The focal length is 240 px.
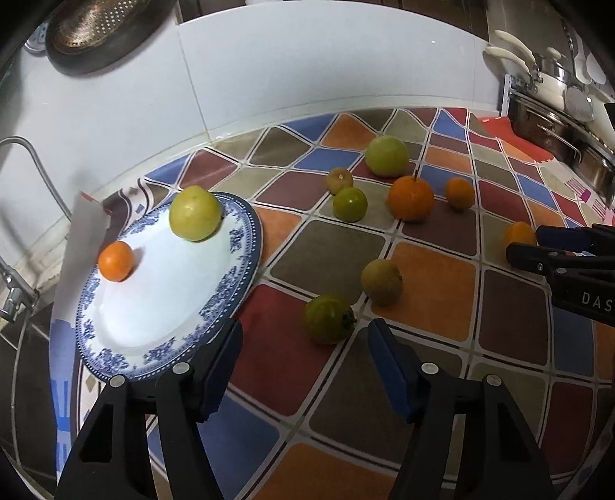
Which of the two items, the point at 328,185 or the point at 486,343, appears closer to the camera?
the point at 486,343

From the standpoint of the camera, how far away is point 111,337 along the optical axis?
14.5 cm

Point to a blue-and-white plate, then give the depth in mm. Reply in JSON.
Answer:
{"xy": [238, 265], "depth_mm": 167}

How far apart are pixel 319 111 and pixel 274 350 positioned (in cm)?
34.9

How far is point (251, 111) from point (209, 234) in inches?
8.64

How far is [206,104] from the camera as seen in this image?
10.38 inches

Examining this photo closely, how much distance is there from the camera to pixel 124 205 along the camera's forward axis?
0.938ft

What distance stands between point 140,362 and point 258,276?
11.1cm

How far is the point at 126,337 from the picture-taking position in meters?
0.14

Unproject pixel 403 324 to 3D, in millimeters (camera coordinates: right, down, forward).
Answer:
(60, 38, 132)

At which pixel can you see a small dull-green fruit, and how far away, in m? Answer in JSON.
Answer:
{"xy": [329, 318], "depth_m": 0.116}

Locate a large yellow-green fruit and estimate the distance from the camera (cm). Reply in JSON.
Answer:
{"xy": [195, 218], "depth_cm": 18.5}

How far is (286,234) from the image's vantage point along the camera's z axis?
20.0 cm

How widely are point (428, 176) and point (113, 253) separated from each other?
349 millimetres

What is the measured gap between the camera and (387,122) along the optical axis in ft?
1.07

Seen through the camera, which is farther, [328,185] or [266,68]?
[266,68]

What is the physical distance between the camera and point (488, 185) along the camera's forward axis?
218 millimetres

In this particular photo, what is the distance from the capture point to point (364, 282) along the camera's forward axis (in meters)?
0.14

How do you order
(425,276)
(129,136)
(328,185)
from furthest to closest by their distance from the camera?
(129,136), (328,185), (425,276)

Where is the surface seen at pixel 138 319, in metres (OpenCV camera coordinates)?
(-0.138, 0.048, 0.157)

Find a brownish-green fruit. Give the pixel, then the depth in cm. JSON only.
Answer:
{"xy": [381, 282], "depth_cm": 13.0}
